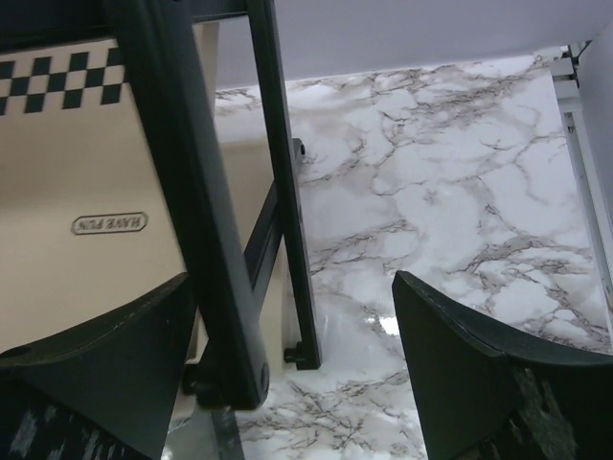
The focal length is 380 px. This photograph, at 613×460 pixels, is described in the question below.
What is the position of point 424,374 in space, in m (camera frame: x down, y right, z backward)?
(0.043, 0.035, -0.113)

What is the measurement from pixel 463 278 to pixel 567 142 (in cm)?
18.4

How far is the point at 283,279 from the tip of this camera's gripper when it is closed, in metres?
0.223

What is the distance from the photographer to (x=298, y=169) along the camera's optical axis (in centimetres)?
42.2

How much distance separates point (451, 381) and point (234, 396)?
9.5cm

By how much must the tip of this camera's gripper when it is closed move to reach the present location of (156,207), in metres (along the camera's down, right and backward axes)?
(-0.031, -0.066, -0.028)

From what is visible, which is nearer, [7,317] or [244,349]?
[244,349]

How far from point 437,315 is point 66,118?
209mm

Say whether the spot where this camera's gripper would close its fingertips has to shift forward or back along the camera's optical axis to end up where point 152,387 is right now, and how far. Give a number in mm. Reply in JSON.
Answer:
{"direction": "back", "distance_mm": 42}

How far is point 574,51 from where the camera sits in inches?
16.51

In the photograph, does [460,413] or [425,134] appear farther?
[425,134]

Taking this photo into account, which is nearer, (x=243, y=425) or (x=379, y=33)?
(x=243, y=425)

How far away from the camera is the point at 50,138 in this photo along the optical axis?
19.7 centimetres

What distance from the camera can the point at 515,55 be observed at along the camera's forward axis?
420mm

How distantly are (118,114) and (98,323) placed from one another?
5.51 inches

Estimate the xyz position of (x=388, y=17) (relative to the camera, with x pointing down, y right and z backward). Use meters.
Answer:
(-0.219, 0.081, -0.380)

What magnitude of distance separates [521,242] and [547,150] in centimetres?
10.4

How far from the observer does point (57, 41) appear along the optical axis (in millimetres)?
112

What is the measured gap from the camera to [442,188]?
0.393 meters

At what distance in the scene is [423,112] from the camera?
1.371ft

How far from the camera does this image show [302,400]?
1.183 ft

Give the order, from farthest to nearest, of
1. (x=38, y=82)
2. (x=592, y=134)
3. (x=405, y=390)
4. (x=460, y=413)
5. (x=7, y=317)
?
(x=592, y=134), (x=405, y=390), (x=38, y=82), (x=7, y=317), (x=460, y=413)

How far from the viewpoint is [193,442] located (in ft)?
1.030

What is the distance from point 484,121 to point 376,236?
173mm

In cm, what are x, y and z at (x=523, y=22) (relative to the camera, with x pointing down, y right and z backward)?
(-21.9, 22.5, -38.9)

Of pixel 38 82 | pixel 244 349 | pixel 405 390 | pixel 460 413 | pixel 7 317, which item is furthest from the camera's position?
pixel 405 390

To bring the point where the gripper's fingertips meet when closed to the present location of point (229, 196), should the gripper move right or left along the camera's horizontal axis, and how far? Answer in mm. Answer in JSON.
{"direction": "left", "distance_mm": 24}
